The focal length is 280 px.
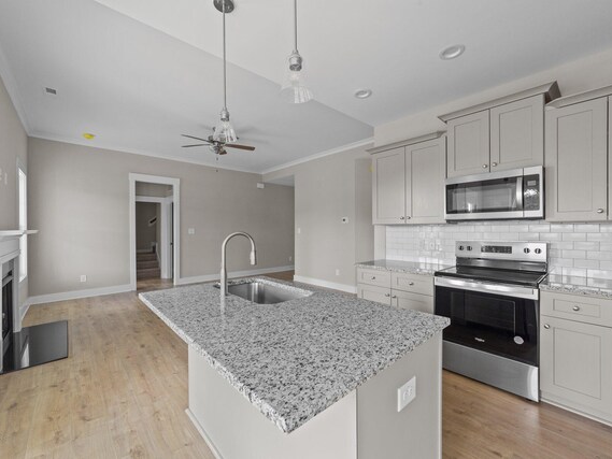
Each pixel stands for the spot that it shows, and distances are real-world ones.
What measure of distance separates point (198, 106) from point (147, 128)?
1329 mm

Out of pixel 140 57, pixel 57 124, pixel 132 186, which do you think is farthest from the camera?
pixel 132 186

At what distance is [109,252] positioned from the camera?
5252 millimetres

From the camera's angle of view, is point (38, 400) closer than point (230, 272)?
Yes

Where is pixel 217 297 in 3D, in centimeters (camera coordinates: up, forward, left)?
(-39, 163, 50)

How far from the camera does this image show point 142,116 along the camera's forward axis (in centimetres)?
383

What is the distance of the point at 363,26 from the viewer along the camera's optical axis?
1.86m

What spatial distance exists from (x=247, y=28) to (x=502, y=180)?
2269 millimetres

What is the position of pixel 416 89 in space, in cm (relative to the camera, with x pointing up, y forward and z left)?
(132, 268, -105)

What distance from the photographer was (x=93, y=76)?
281 centimetres

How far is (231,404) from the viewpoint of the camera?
148cm

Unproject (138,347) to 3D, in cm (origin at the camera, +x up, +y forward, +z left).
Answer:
(-125, 303, 177)

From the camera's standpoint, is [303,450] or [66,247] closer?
[303,450]

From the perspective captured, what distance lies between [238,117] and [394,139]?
2.06m

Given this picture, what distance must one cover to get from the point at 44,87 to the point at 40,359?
2788 mm

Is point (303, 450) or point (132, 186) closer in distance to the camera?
point (303, 450)

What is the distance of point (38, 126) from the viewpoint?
4256 millimetres

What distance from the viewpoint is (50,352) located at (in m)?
2.89

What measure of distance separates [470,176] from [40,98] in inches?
187

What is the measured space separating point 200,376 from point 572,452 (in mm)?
2190

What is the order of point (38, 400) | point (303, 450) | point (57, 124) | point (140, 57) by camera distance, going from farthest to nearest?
point (57, 124)
point (140, 57)
point (38, 400)
point (303, 450)

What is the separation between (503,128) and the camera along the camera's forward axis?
7.74 ft

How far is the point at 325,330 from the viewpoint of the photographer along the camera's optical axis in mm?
1112
